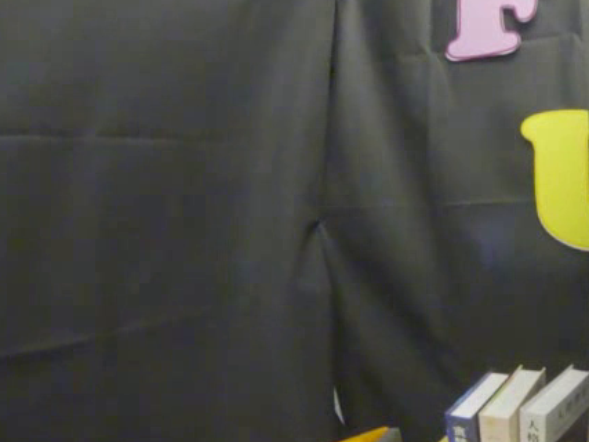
> What's the z-distance of the point at 444,370 from the camera?
100.3 cm.
> Depth reading at the point at 312,250?
113.3 cm.
> Estimate how far from the lens the point at 413,368 is.
104.9 cm.
> what depth is the point at 235,174 at
102.7 cm.
> Determine the distance from the point at 570,390 to the point at 413,368.
58.2 cm.
> Tell me if the point at 570,390 is beyond 100 cm from the camera. (yes/no)
No.
> What's the distance to the point at 251,437 from the camera position?
96.3 cm.
> What distance is the point at 571,173 from the camera at?
74.2 cm.
